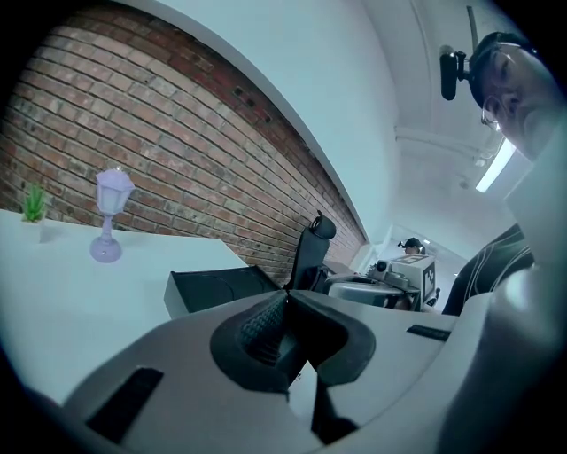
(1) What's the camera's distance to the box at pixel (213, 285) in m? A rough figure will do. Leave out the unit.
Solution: 0.22
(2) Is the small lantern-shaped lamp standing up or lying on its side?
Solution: Standing upright
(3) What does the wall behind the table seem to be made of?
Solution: Reddish-brown bricks
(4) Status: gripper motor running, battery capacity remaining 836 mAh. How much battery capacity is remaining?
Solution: 836 mAh
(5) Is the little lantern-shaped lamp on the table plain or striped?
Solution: Plain
